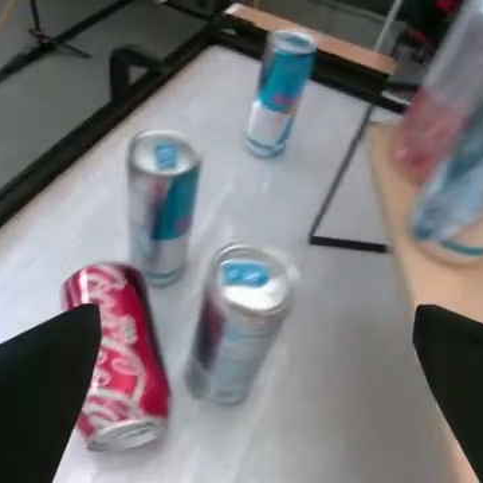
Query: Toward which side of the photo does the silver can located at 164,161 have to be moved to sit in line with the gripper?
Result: right
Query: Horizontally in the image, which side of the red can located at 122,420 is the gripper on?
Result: right
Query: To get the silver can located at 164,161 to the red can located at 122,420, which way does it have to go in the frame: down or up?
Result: down
